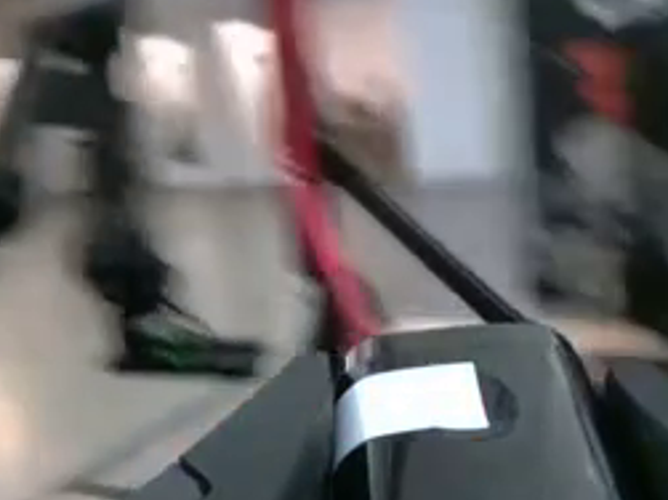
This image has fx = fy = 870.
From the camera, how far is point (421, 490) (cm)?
7.9
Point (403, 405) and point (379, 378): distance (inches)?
0.2
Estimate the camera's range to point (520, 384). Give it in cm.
9.4
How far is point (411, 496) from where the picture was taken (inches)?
3.1
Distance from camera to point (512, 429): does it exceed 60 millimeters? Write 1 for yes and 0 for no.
1
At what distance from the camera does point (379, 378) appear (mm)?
96
